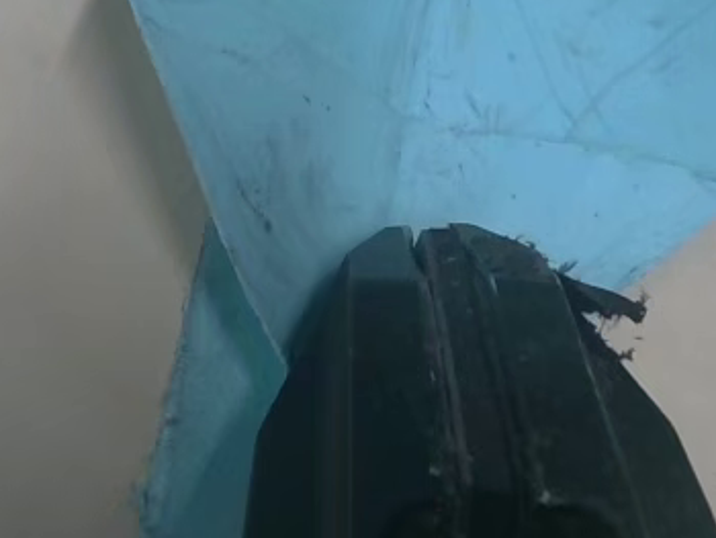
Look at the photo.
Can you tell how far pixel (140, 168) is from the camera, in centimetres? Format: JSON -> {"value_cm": 10}
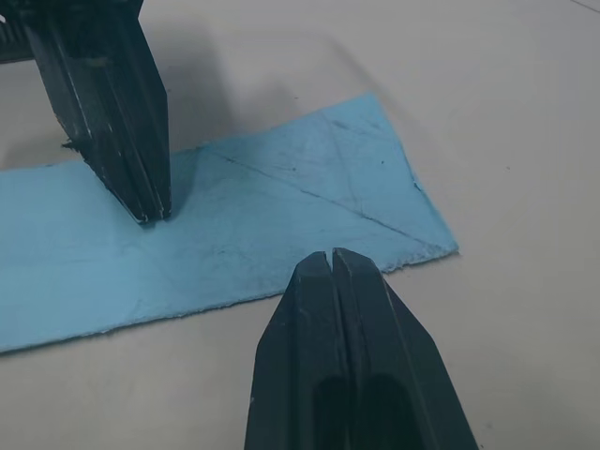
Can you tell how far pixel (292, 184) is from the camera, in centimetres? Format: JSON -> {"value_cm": 13}
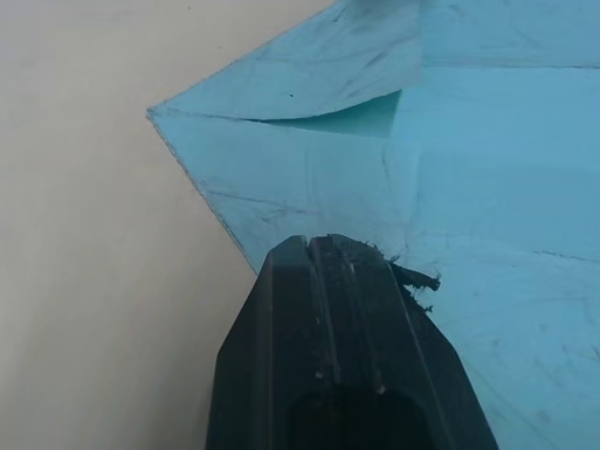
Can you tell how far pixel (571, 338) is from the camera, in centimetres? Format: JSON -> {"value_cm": 9}
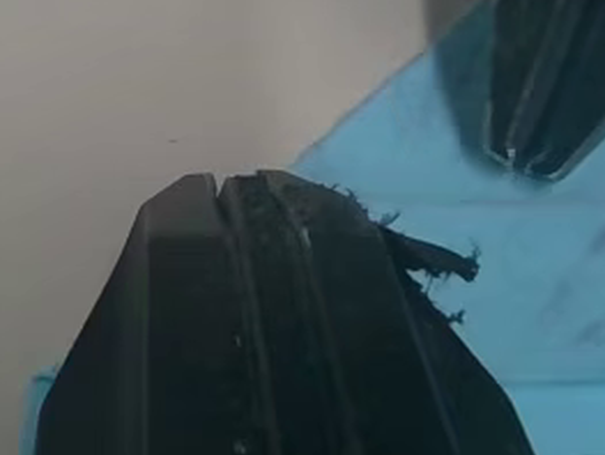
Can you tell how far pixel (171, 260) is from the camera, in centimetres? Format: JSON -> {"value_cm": 7}
